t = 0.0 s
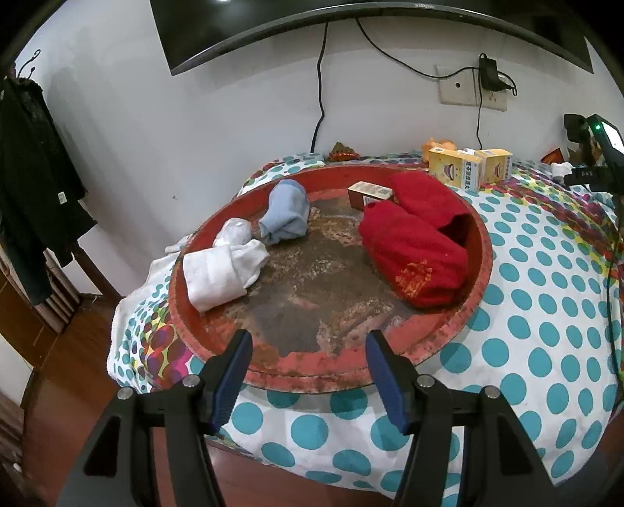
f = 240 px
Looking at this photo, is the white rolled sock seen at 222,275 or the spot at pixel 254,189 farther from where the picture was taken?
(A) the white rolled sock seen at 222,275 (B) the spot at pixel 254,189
B
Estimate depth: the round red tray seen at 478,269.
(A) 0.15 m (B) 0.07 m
A
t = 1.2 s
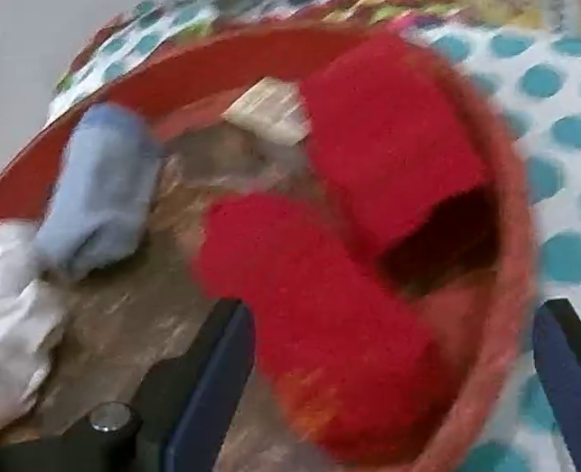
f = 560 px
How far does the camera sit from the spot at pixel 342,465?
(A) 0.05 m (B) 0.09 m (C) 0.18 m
C
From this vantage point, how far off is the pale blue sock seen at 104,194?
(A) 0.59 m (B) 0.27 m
B
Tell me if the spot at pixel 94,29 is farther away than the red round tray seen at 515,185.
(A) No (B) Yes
B
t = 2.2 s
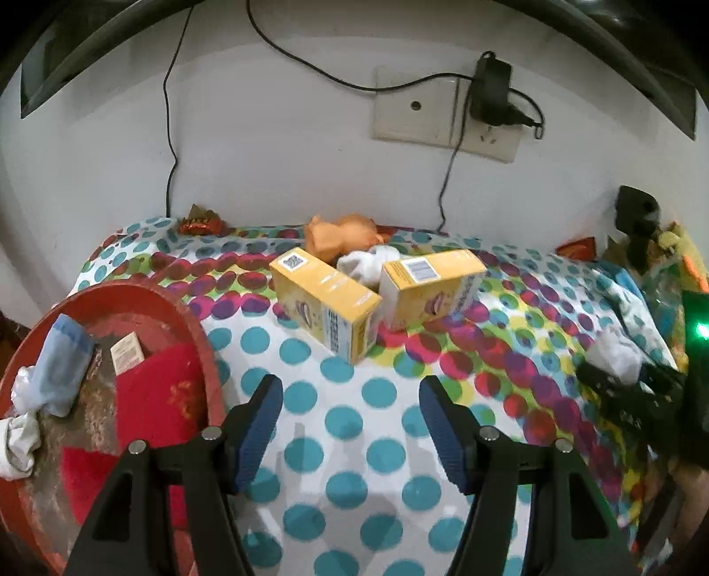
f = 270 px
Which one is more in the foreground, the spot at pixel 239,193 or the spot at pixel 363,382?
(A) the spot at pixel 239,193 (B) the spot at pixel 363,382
B
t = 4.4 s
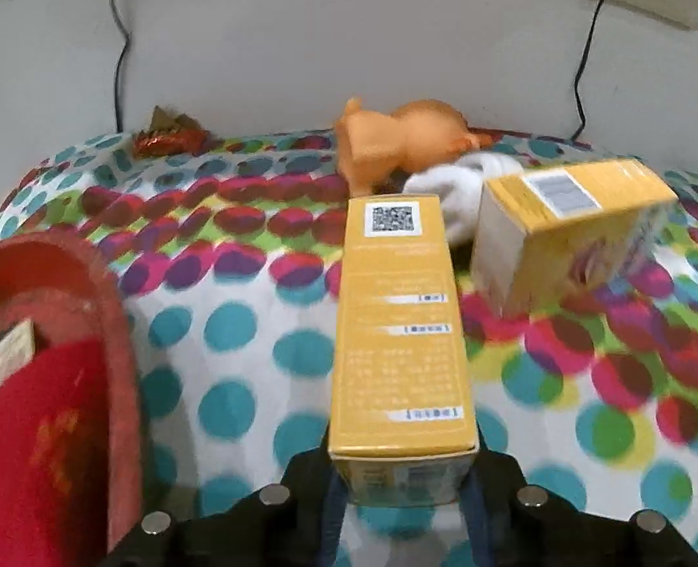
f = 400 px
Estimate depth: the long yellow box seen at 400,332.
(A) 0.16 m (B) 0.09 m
B
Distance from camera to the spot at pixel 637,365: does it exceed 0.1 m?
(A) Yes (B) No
A
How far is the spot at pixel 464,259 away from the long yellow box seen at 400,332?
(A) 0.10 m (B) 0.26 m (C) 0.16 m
A
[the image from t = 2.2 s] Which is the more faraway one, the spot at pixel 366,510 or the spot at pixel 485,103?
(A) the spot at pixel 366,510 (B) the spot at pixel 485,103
B
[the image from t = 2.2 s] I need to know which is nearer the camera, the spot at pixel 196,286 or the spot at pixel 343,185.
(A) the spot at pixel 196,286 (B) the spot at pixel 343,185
A
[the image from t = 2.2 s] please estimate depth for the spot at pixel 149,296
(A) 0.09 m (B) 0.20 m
B
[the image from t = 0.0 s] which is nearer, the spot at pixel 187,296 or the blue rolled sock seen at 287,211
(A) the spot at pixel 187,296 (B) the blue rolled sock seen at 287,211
A
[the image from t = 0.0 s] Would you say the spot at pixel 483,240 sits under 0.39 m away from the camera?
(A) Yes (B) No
A
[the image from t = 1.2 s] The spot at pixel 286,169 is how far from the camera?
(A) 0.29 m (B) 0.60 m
A
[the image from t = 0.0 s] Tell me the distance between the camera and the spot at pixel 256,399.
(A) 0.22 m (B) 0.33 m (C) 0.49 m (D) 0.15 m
D
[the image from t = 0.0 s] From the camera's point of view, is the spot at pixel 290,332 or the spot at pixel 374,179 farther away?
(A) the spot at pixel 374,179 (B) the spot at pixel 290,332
A
